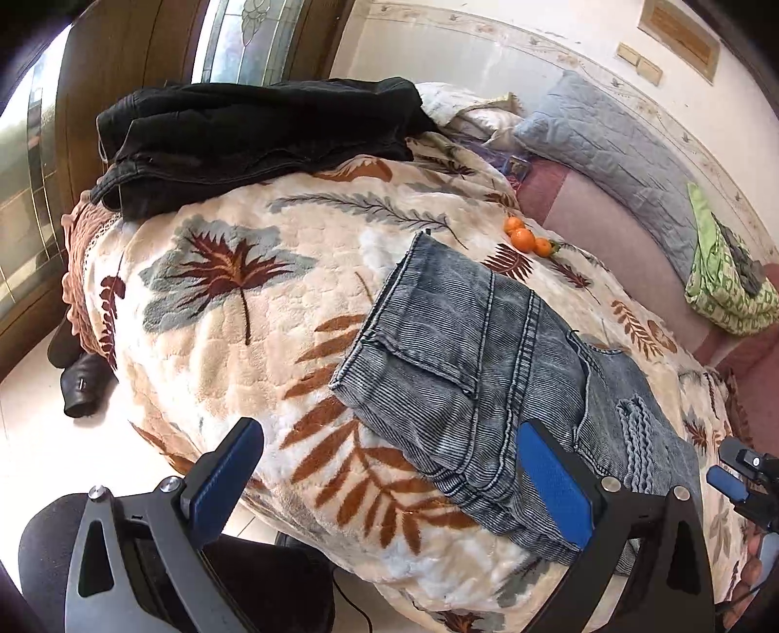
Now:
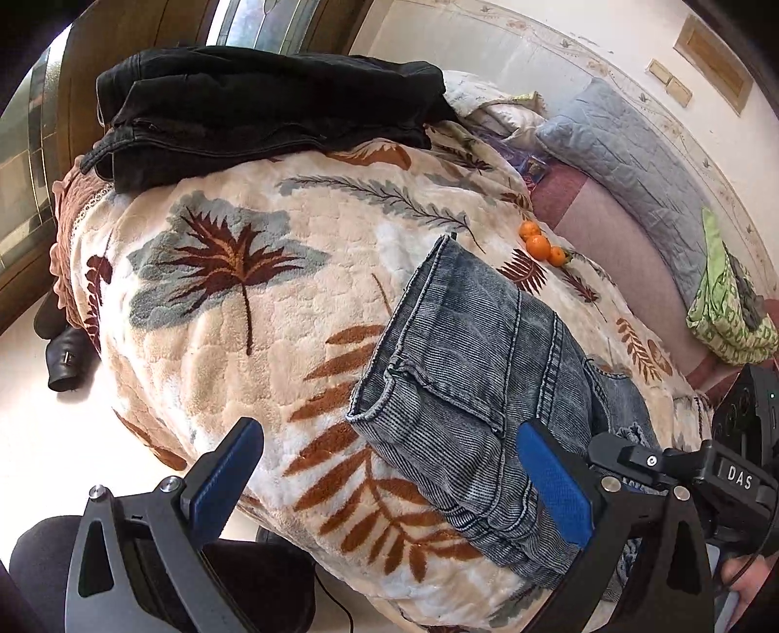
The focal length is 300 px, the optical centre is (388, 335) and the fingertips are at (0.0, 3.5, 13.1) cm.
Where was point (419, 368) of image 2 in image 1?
[390, 338]
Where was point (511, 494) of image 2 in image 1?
[486, 451]
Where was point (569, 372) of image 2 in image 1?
[548, 341]
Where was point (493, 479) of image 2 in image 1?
[465, 435]
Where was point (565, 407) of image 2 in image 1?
[546, 370]
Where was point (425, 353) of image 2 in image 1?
[399, 328]
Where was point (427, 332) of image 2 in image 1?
[402, 310]
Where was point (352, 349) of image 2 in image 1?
[338, 335]
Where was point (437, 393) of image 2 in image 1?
[406, 358]
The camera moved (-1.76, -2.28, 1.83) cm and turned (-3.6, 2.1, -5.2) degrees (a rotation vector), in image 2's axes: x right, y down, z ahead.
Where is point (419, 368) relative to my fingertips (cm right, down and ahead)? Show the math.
Same point in image 1: (390, 338)
Lens distortion: small
Without the rotation = (390, 338) rotated by (3.6, -2.1, 5.2) degrees = (380, 319)
Shift in y = 319 - 368 = -49 px
Pixels from centre = 319 - 335 = -16 px
Depth = (focal length · move down - pixels from centre · move ahead) / shift = (300 · (-2.28) - (-16) · 1.83) / (-49) = (-684 - (-29.28)) / (-49) = -654.72 / (-49) = 13.4 cm
Right of the camera = (x - centre x) · depth / focal length = (419 - 388) · 13.4 / 300 = 1.4 cm
Down from the camera = (y - centre y) · depth / focal length = (368 - 335) · 13.4 / 300 = 1.5 cm
From the fingertips = (right, down, depth) - fingertips = (1.4, 1.5, 13.4) - (0.0, 3.5, 13.1) = (1.4, -2.0, 0.3) cm
Would closing now pinch that exact spot? no
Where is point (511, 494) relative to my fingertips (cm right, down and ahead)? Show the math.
Same point in image 1: (486, 451)
Lens distortion: too large to triangulate
Depth by eye ≈ 11.4 cm
Right of the camera ≈ 5.6 cm
Down from the camera ≈ 7.3 cm
From the fingertips = (right, down, depth) - fingertips = (5.6, 7.3, 11.4) - (0.0, 3.5, 13.1) = (5.6, 3.8, -1.7) cm
Would closing now pinch that exact spot? no
